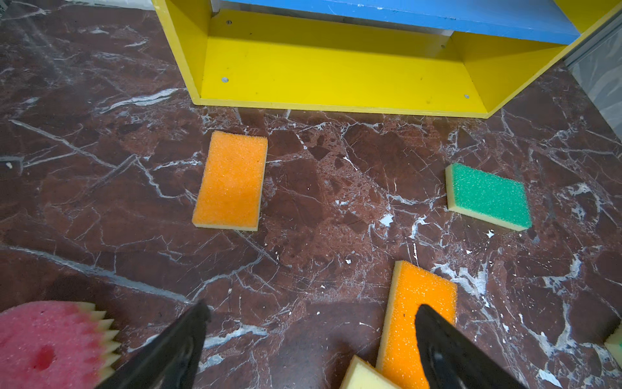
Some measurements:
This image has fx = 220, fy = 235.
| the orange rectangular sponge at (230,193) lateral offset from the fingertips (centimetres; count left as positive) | 9.2 |
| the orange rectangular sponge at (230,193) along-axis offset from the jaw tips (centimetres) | 16.4 |
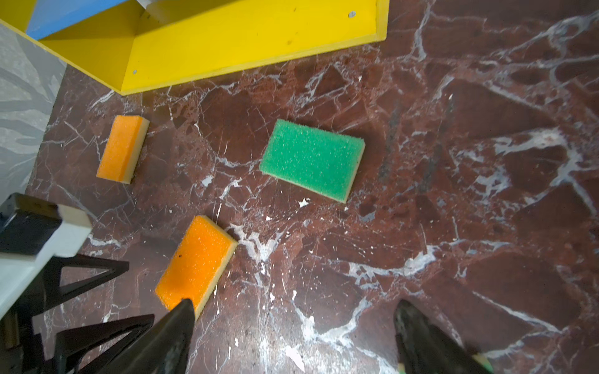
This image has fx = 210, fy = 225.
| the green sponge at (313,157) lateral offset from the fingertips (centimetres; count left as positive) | -2.2 |
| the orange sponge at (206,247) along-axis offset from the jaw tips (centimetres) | 15.0 |
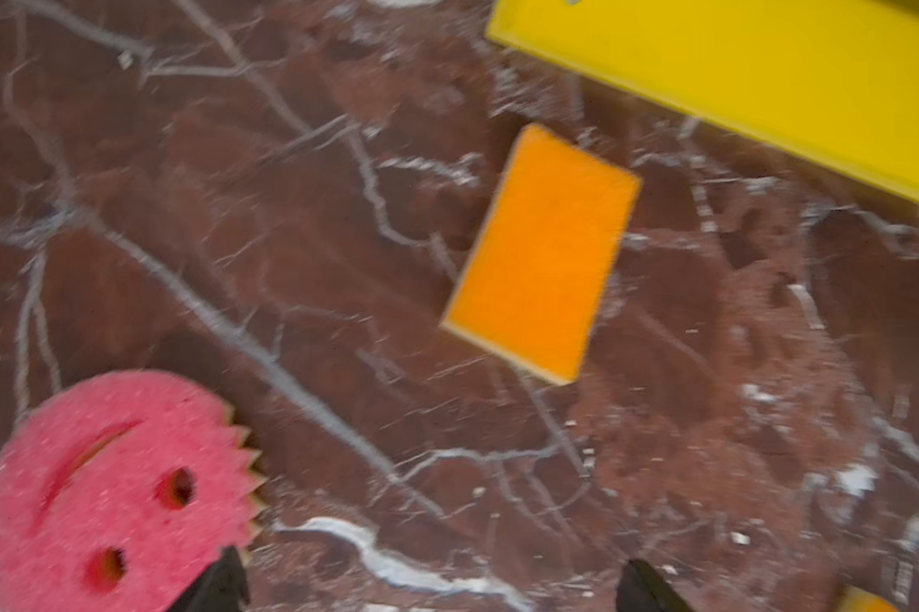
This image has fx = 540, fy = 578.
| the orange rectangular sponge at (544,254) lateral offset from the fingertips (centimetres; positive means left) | -6.2 |
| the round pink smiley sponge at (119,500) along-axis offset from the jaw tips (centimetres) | 8.9 |
